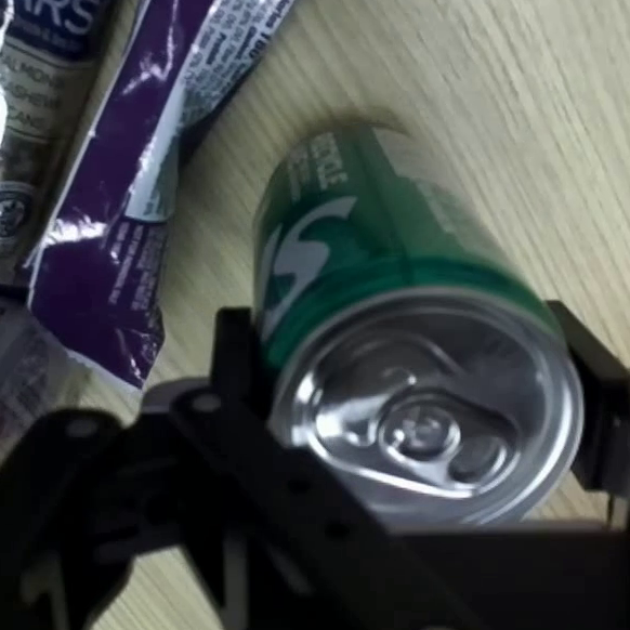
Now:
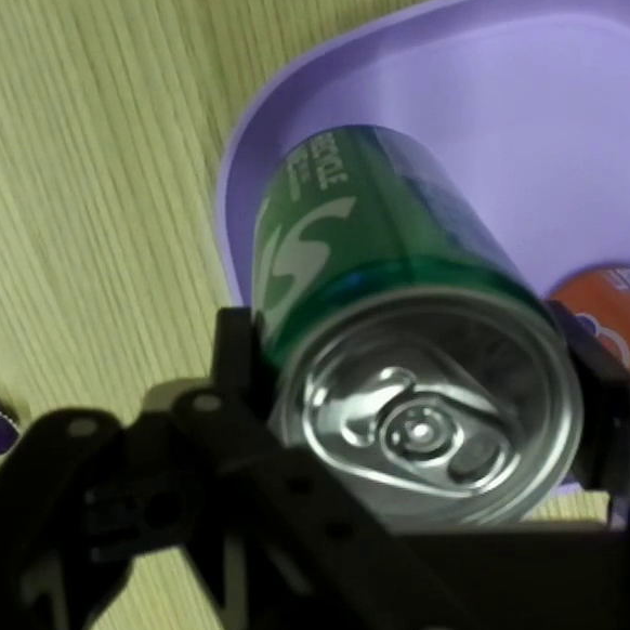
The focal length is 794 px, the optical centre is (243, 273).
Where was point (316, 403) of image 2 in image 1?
moved
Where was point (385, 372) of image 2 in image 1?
moved
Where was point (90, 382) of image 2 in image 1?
out of view
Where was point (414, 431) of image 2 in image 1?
moved
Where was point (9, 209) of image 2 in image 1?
out of view
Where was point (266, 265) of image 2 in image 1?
moved
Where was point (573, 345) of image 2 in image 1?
on the gripper
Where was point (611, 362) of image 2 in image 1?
on the gripper
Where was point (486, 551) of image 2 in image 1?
on the gripper
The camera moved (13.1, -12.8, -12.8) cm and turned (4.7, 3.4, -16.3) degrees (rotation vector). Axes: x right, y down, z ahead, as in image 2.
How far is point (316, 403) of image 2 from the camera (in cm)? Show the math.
In image 1: it moved, so can't triangulate
Depth ≈ 13.4 cm
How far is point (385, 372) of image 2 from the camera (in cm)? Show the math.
In image 1: it moved, so can't triangulate
Depth ≈ 13.2 cm
